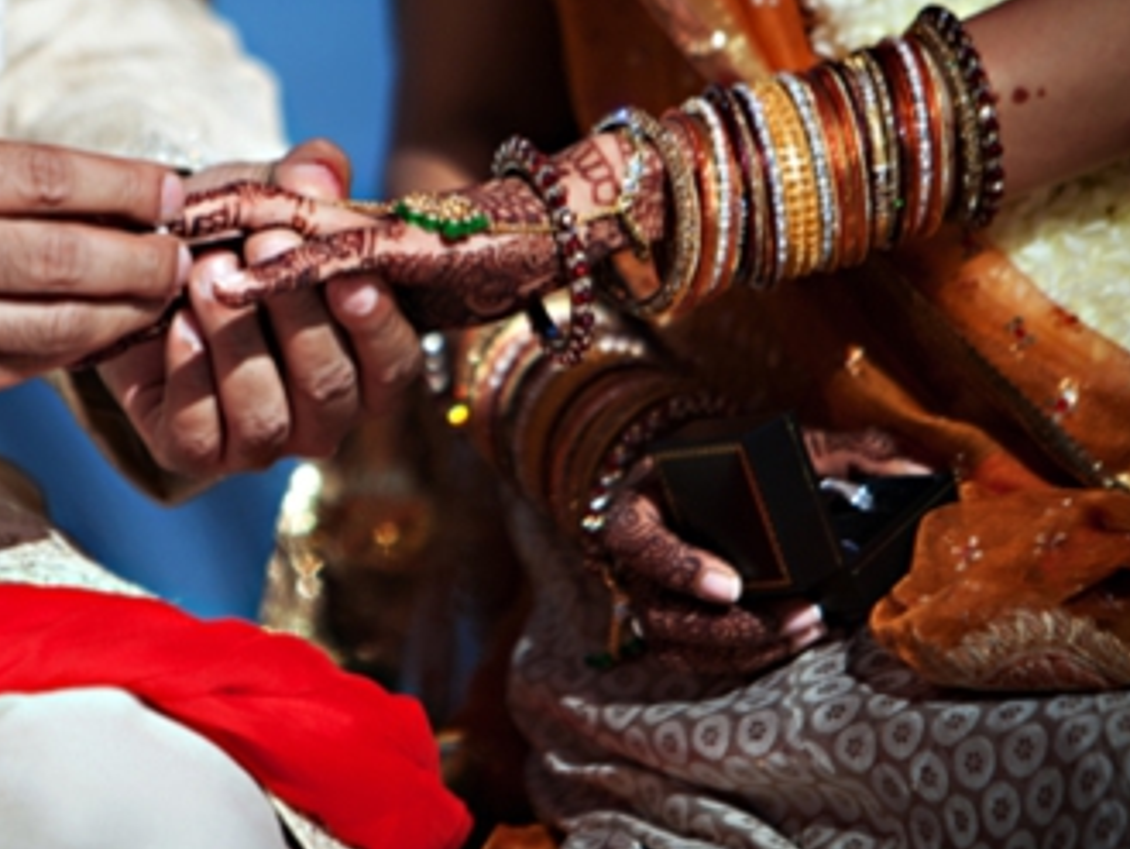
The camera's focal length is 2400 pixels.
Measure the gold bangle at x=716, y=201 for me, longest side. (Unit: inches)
2.5 in.
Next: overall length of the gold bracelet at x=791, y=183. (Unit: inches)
2.5 in.
